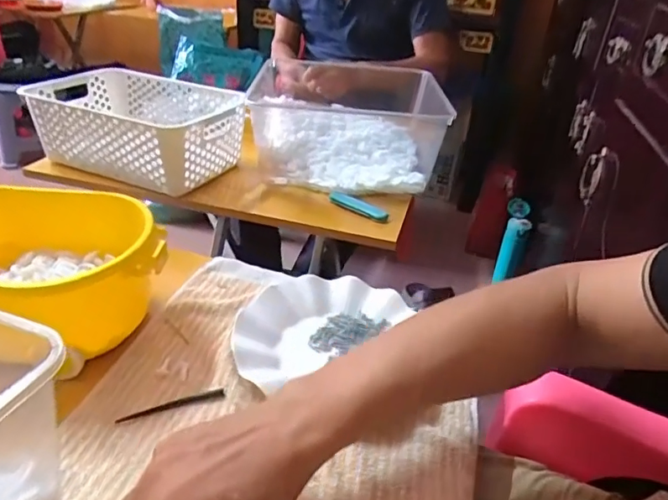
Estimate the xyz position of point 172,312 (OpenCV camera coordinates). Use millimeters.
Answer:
(-166, 64, 523)

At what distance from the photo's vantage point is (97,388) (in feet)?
1.434

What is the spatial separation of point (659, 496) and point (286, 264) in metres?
1.007

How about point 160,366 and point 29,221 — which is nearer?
point 160,366

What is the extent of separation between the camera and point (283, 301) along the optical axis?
0.527 m

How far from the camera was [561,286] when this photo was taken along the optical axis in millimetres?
364

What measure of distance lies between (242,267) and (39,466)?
0.326m

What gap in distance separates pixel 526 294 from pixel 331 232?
1.275 feet

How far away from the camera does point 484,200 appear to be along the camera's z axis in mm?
1518

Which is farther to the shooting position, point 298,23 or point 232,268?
point 298,23

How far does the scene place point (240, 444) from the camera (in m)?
0.297

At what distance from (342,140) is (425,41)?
71.9 cm

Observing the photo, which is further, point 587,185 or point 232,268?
point 587,185

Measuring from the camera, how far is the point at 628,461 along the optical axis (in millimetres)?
448

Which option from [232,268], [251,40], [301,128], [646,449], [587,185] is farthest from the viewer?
[251,40]

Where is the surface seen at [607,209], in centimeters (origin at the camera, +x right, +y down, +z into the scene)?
(41.8, -6.2, 77.8)

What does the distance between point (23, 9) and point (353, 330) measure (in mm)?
2521

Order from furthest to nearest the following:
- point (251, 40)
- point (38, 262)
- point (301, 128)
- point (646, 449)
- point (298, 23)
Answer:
point (251, 40) > point (298, 23) > point (301, 128) > point (38, 262) > point (646, 449)

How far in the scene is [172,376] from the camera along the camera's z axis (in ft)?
1.478

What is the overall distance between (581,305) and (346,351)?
219mm

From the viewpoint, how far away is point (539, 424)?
1.504 ft

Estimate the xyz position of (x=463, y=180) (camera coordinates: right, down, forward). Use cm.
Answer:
(40.9, -21.8, 160.8)

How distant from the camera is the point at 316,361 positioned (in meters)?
0.481
